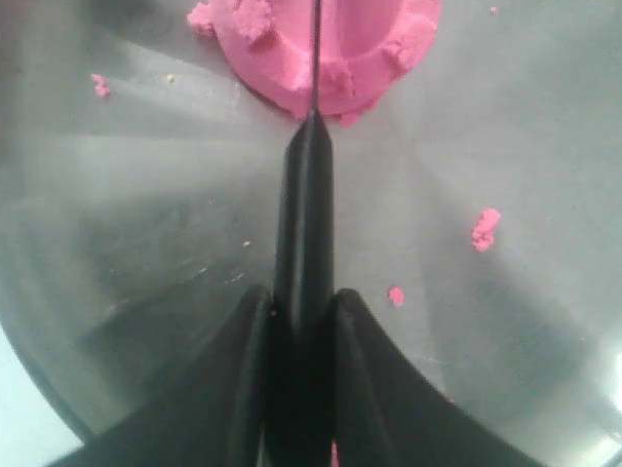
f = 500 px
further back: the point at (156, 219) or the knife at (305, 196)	the point at (156, 219)
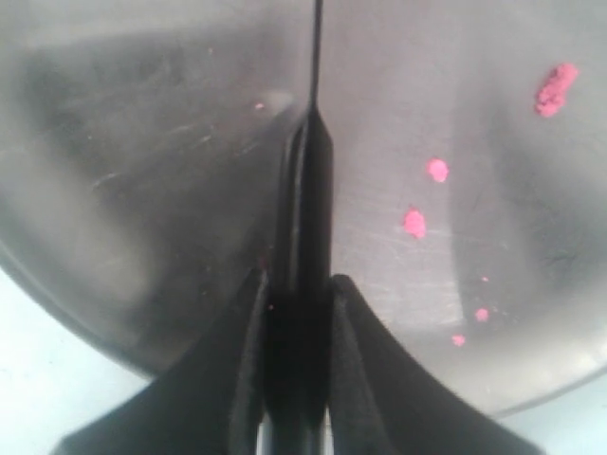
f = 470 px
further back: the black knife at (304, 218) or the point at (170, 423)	the black knife at (304, 218)
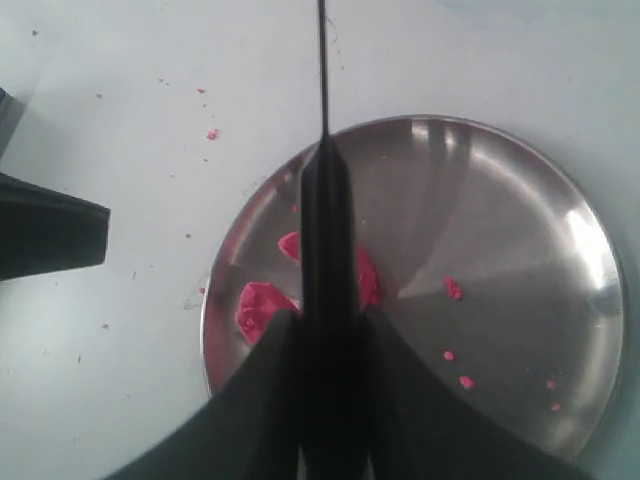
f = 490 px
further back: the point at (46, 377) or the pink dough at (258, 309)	the point at (46, 377)
